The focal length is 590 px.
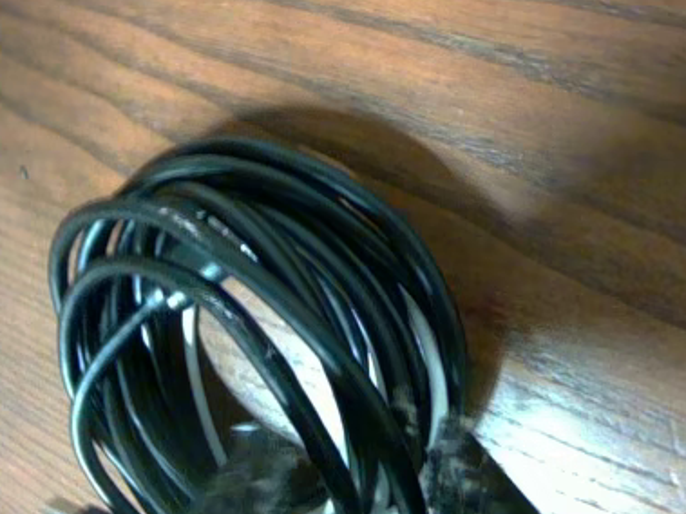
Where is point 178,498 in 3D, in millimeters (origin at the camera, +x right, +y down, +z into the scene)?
(-39, 58, 139)

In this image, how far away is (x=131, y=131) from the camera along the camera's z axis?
6.07 inches

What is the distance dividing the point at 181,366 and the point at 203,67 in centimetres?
7.4

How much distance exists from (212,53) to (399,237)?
6.7 cm

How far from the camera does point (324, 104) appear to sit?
0.426 ft

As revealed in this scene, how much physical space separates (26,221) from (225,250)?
0.341ft

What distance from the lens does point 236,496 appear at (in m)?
0.070

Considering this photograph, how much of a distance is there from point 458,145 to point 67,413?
0.143 m

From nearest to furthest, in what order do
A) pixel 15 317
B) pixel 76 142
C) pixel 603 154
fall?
1. pixel 603 154
2. pixel 76 142
3. pixel 15 317

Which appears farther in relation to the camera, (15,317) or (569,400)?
(15,317)

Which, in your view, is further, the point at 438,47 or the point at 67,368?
the point at 67,368

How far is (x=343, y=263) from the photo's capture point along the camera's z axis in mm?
111

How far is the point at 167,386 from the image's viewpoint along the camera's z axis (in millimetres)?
145

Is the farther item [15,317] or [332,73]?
[15,317]

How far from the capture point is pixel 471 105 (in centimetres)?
11.7

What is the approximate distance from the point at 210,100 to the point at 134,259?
0.154ft

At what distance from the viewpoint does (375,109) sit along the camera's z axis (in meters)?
0.125

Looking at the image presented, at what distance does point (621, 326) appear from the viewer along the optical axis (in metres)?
0.110

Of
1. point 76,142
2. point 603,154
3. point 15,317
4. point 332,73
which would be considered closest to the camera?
point 603,154

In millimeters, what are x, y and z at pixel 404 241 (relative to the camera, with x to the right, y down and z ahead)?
(12, -3, 112)

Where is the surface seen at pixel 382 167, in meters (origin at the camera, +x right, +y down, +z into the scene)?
(0.008, -0.019, 0.126)

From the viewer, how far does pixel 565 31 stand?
107 millimetres

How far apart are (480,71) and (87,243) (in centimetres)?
9.2
